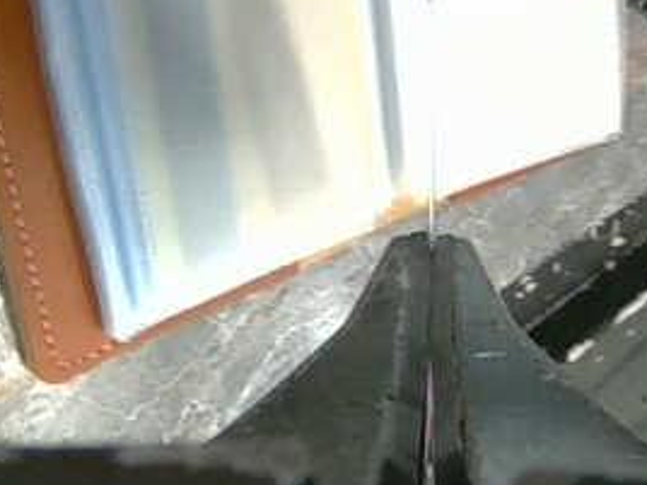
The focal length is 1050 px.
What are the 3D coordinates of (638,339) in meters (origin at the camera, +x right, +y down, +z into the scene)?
(0.101, 0.031, 0.329)

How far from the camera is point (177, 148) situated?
0.194 meters

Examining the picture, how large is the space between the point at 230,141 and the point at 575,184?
124mm

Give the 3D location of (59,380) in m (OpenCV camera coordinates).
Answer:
(-0.047, 0.024, 0.200)

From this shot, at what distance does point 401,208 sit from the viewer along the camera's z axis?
236mm

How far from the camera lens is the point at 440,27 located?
0.224m

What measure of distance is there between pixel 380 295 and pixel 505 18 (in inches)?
5.09

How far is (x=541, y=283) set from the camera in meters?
0.297

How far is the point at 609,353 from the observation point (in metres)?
0.320

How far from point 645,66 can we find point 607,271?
0.218 ft

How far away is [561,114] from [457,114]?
3.0 centimetres

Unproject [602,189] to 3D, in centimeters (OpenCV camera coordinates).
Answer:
(8.1, -1.5, 29.7)

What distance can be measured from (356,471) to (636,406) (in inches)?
11.19

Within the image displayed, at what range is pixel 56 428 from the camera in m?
0.207

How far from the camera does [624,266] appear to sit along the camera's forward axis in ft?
1.070

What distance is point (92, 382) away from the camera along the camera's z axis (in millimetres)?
209

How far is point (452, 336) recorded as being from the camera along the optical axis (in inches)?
4.14
